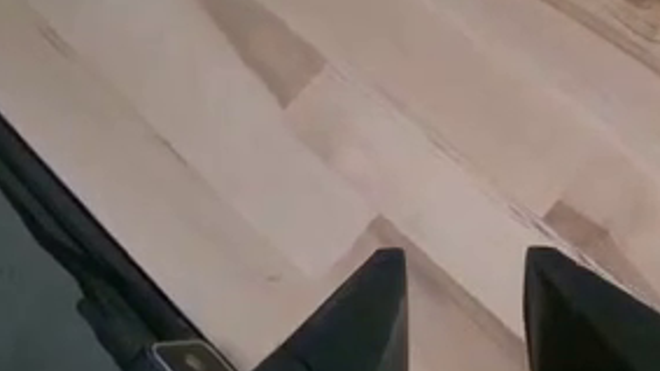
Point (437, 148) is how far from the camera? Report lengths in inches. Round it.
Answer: 14
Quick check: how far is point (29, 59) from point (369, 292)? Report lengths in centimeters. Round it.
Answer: 38
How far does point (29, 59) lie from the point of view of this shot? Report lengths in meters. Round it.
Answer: 0.42
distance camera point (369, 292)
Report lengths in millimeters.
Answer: 90
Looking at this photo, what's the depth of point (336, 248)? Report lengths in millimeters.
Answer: 348
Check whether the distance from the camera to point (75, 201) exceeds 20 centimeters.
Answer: Yes.
